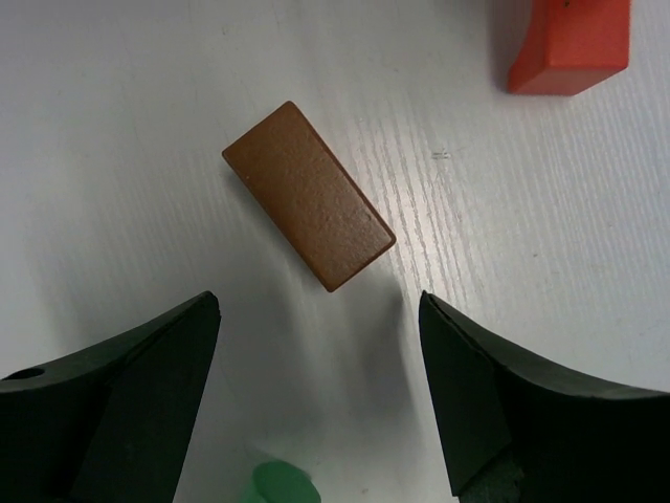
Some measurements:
Am I right that the brown oblong block at 309,193 is closer to the camera than point 84,472, or not? Reply YES or NO.
NO
If I'm looking through this camera, how far away is point 431,187 in mm?
167 mm
How far from the camera would you say point 242,380 is in mm?
168 mm
Please tell me the depth of point 246,100 as seen from the camera. Measure in mm.
162 mm
